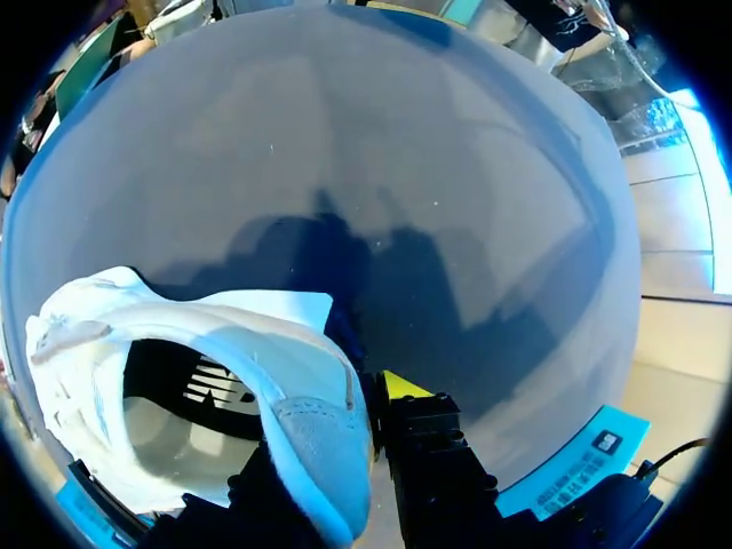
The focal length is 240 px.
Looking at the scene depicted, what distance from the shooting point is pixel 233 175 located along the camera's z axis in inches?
5.18

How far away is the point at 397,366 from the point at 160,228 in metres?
0.192

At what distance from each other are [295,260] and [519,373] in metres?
0.215

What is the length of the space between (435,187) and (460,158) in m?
0.039

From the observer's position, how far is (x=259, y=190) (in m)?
0.136

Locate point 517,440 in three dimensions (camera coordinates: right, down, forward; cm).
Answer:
(17.4, 18.3, 18.6)

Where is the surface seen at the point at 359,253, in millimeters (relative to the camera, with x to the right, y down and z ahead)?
(-3, -16, 149)

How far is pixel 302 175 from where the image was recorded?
0.141m

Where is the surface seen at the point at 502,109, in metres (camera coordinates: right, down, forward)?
(0.145, -0.179, 0.175)

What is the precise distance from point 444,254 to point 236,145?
0.164 metres

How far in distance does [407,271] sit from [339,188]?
0.069 m

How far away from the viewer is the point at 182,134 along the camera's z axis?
4.73 inches

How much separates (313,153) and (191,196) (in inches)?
3.50

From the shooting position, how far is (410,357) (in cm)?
15.6

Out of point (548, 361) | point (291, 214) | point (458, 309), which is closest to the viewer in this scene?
point (291, 214)

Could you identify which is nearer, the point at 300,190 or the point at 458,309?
the point at 300,190

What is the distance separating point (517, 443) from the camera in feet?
0.613

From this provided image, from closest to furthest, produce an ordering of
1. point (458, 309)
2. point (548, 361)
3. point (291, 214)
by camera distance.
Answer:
point (291, 214) → point (458, 309) → point (548, 361)

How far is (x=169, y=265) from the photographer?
0.124 m

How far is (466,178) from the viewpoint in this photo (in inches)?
6.45

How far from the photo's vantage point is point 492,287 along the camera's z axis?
16.9 centimetres

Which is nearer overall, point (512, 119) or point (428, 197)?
point (428, 197)

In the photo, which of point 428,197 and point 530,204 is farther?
point 530,204
